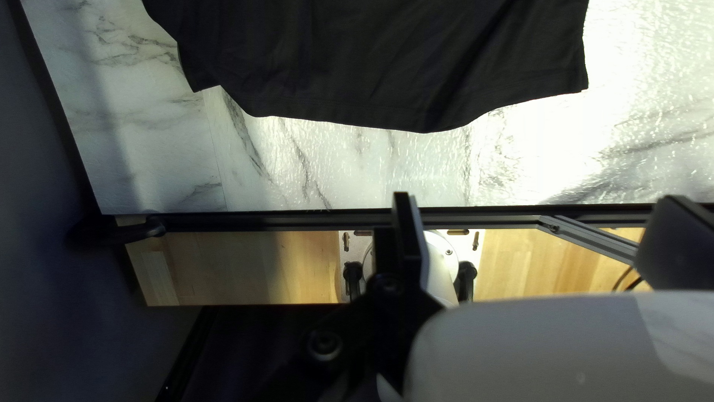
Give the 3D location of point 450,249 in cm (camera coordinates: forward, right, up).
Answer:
(54.0, 12.3, -6.5)

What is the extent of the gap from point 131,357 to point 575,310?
69.0cm

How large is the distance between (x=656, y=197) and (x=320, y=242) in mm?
414

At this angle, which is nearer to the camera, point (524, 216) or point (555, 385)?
point (555, 385)

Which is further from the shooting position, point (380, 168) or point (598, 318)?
point (380, 168)

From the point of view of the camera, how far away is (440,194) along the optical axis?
19.45 inches

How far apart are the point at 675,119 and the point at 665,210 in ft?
1.315

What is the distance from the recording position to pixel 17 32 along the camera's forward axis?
412mm

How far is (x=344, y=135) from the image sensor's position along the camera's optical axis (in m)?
0.459

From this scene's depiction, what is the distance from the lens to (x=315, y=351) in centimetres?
9.5

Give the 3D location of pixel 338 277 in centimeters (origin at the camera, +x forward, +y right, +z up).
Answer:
(56.3, -2.5, -10.6)

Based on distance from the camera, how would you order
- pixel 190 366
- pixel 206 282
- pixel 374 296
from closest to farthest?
1. pixel 374 296
2. pixel 206 282
3. pixel 190 366

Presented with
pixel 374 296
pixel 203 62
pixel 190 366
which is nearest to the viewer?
pixel 374 296

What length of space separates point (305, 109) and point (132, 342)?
0.456m

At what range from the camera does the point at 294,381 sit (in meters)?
0.091

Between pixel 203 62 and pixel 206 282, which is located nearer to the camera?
pixel 203 62

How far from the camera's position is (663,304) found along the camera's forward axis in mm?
80

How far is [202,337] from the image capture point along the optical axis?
82.8 cm

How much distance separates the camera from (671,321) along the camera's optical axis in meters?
0.076

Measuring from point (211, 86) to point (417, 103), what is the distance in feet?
0.699

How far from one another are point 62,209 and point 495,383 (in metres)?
0.556

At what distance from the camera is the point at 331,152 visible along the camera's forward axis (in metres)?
0.469

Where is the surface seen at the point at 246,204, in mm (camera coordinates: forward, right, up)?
(503, -135, -4)
